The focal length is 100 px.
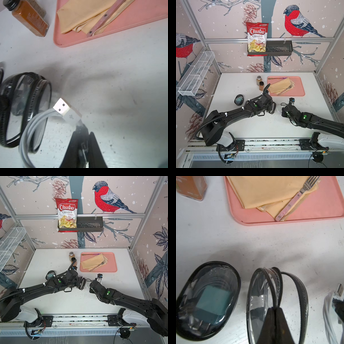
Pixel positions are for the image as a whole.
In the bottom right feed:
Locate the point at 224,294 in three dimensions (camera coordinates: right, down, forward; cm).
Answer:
(-5.2, 4.9, 16.0)

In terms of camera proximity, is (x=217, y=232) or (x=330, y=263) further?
(x=330, y=263)

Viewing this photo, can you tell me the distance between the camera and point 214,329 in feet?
0.488

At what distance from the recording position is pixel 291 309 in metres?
0.208

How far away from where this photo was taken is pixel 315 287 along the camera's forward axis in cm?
22.9

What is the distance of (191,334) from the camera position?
0.143 metres

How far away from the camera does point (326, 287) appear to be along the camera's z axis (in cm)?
23.5

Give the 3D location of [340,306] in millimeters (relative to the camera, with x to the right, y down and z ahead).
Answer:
(115, 63, 123)

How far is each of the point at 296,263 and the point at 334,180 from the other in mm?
342

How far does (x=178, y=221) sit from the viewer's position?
0.656 feet

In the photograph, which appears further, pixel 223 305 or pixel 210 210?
pixel 210 210

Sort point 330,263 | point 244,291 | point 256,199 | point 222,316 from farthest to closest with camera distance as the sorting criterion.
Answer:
1. point 330,263
2. point 256,199
3. point 244,291
4. point 222,316

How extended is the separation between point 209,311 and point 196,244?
0.116 metres

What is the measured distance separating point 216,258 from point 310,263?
0.717 ft

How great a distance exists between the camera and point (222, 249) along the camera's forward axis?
0.205 metres

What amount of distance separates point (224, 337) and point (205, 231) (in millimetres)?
185

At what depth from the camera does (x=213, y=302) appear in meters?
0.156
